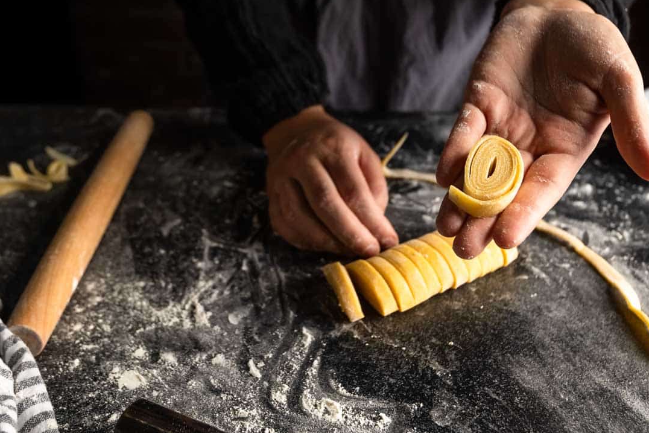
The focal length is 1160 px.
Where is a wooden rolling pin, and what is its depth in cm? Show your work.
Pixel: (78, 235)
Opposite edges: (22, 339), (146, 113)
Apparent size = sqrt((146 - 22)^2 + (339 - 113)^2) = 258 px
True size ≈ 24.0 cm
Depth = focal length * true size / apparent size = 1160 * 24.0 / 258 = 107.9 cm
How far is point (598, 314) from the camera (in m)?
1.020
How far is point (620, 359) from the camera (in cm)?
97.5
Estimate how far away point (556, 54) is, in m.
1.017
